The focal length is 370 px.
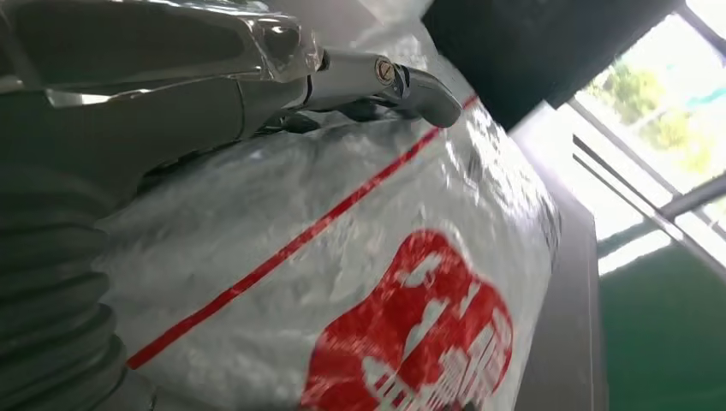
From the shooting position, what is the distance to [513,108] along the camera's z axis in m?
0.384

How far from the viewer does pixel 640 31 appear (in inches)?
12.03
